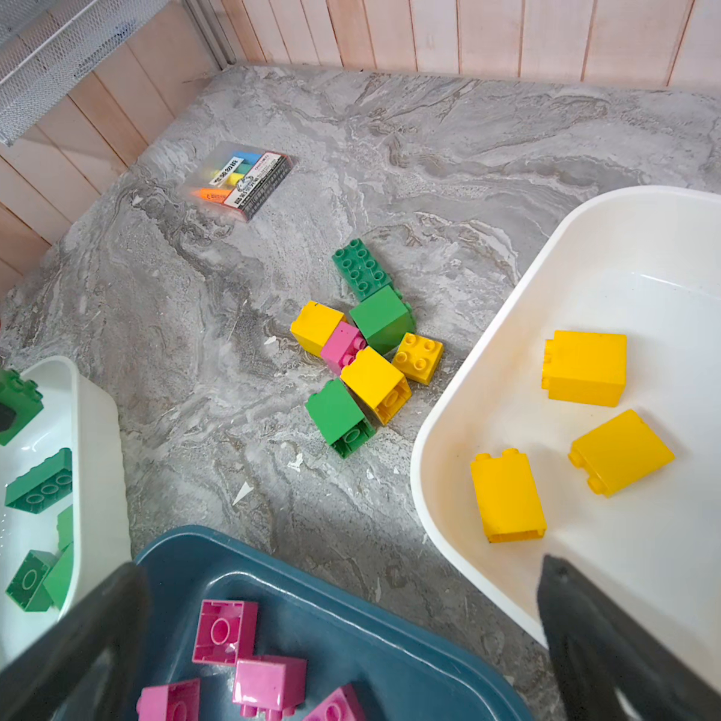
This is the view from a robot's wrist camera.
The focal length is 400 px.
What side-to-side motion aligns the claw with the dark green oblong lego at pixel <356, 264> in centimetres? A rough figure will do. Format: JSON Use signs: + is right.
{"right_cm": 2}
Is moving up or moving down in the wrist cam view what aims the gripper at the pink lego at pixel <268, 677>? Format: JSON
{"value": "down"}
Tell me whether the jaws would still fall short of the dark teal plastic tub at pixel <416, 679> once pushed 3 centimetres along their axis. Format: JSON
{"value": true}
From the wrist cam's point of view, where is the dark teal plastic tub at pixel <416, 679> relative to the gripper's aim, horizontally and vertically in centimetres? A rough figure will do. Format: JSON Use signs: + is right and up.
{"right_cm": 5, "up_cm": -17}
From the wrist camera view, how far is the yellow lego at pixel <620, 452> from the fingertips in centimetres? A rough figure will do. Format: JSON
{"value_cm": 21}
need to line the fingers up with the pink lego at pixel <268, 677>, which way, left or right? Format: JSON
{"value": "left"}
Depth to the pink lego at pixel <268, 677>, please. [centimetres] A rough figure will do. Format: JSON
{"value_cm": 22}
